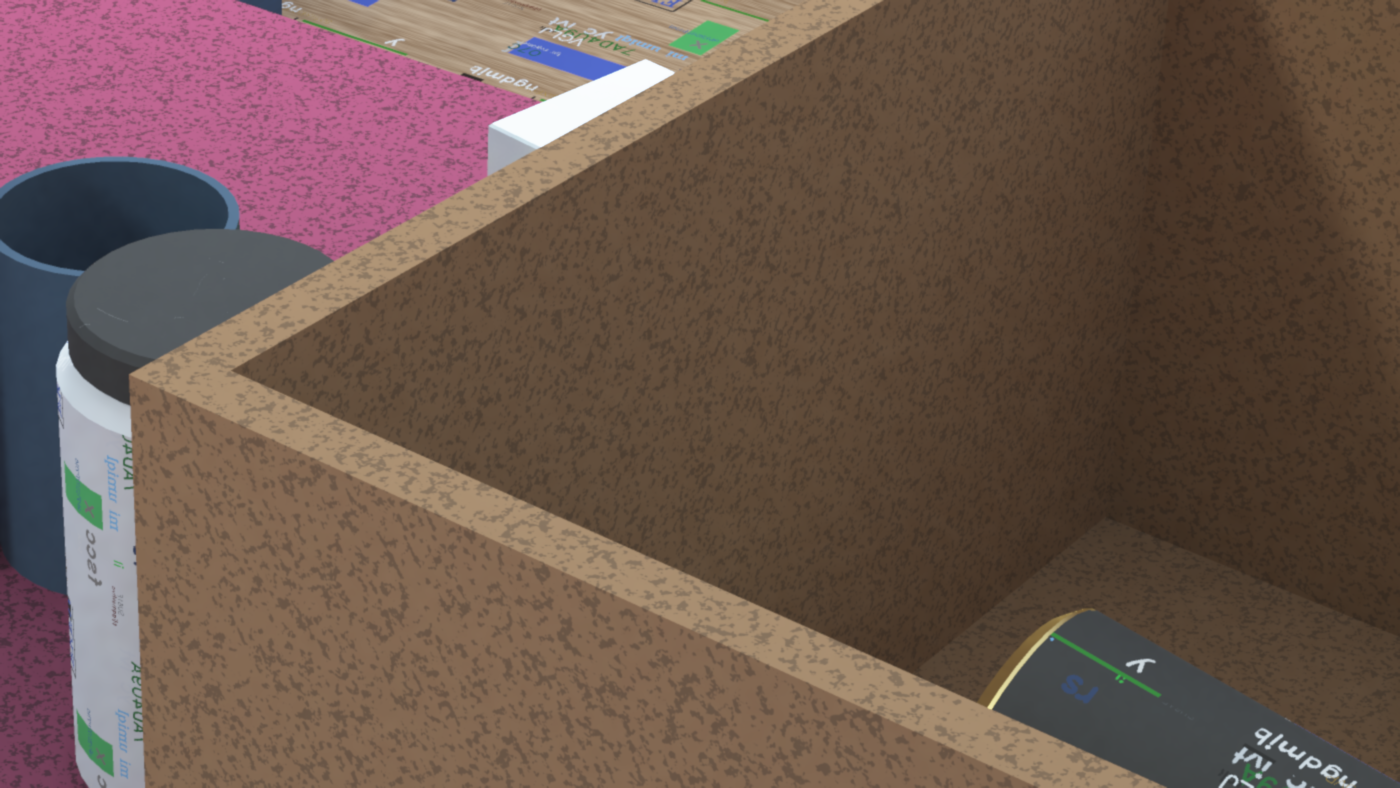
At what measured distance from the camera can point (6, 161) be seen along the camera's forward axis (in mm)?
1253

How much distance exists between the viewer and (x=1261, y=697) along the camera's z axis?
1.01 meters

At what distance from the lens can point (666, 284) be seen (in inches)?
32.71

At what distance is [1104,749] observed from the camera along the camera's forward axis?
81.8cm

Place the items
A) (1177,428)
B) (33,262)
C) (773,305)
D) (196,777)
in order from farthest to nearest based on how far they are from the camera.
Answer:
(1177,428)
(33,262)
(773,305)
(196,777)

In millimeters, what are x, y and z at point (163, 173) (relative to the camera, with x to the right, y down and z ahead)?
(-151, -62, 1034)

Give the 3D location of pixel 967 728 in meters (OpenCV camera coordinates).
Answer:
(0.045, 0.056, 0.618)

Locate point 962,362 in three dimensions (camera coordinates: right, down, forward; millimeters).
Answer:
(69, -8, 969)

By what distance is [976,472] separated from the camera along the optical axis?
99.9cm

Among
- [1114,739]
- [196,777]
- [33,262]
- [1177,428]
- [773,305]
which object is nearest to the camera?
[196,777]

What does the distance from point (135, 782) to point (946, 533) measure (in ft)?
0.75

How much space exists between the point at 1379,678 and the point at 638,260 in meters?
0.30

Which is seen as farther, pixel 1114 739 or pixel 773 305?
pixel 773 305

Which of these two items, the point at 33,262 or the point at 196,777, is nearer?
the point at 196,777

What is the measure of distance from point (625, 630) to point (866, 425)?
11.55 inches

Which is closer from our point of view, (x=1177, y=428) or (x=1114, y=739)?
(x=1114, y=739)

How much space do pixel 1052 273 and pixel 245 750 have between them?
340mm

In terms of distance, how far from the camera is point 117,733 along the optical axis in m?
0.93

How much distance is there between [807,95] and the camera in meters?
0.85

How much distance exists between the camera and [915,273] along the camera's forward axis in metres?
0.93

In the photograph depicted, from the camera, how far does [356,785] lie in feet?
2.34

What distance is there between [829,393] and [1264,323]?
0.543 ft

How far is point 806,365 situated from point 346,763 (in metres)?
0.22
